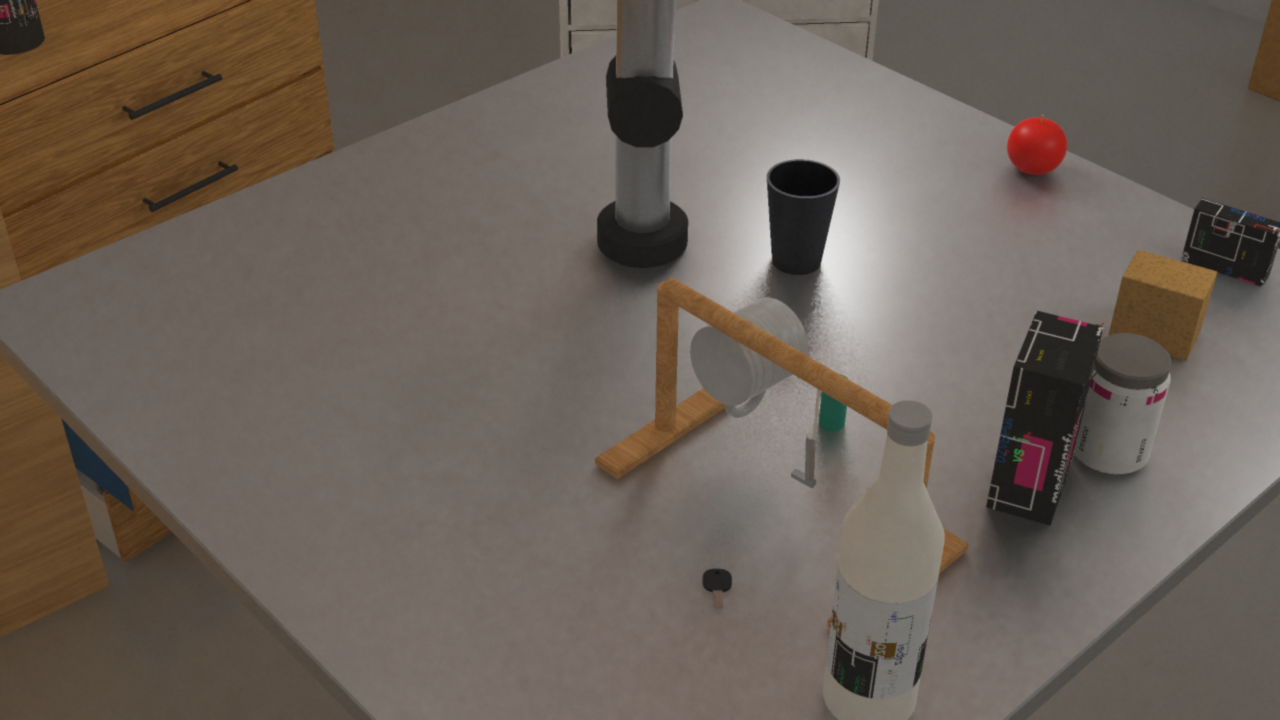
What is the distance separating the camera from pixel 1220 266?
5.795ft

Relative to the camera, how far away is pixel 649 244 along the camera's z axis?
1.751m

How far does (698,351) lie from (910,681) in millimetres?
366

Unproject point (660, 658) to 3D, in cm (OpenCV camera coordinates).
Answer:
(1.7, 25.0, 132.7)

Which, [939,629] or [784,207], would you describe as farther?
[784,207]

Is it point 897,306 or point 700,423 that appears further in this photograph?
point 897,306

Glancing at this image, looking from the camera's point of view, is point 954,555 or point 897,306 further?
point 897,306

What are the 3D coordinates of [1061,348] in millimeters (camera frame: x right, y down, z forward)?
(369, -10, 1389)

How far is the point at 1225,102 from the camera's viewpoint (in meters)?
4.008

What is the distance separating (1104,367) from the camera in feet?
4.750

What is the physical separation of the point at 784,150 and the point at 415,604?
0.851m

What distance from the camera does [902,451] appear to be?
1115 mm

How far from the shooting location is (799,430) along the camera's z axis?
1557 millimetres

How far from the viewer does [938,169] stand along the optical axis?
1.941 meters

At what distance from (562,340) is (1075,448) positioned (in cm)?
53.1

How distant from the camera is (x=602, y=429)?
155.6 centimetres

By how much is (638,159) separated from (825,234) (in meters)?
0.222

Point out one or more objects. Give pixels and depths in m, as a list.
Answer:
- key (717,584): 1.390 m
- bottle (886,581): 1.163 m
